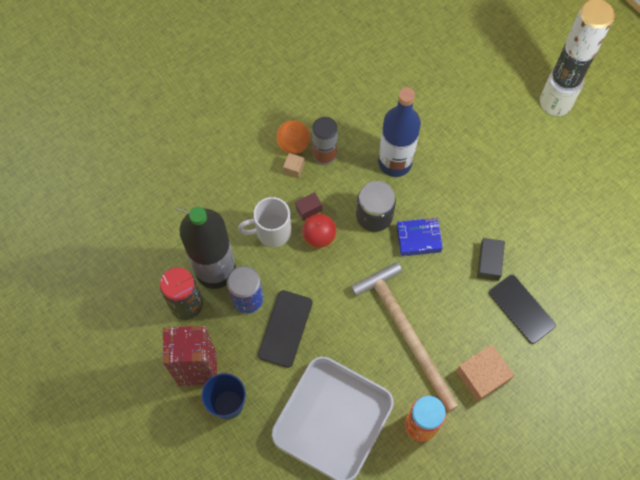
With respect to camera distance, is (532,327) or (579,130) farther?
(579,130)

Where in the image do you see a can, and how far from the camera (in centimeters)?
(324, 140), 198.2 centimeters

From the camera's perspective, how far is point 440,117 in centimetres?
214.0

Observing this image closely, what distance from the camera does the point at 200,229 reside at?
1.745 meters

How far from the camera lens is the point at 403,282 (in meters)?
2.004

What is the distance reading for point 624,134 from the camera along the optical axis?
2.125 m

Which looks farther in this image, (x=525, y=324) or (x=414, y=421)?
(x=525, y=324)

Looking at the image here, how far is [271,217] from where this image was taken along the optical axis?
6.731 feet

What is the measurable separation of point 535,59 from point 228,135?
727mm

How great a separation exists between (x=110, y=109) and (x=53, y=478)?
0.814 metres

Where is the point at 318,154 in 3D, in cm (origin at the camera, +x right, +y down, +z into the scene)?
(-0.3, -18.4, 205.3)

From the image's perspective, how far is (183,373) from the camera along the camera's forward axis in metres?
1.821

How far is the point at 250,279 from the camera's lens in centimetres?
187.9

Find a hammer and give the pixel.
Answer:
(405, 328)

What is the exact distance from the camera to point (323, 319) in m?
1.976

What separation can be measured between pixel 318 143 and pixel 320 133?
0.105 ft

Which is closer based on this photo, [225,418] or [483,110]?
[225,418]

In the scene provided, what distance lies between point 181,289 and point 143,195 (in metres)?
0.322

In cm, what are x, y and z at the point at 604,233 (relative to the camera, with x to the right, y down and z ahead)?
(61.1, -1.4, 204.3)
